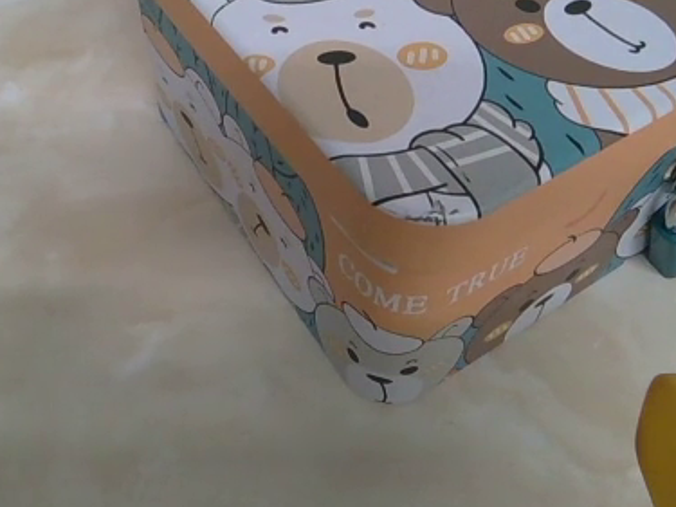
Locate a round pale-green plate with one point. I don't see a round pale-green plate.
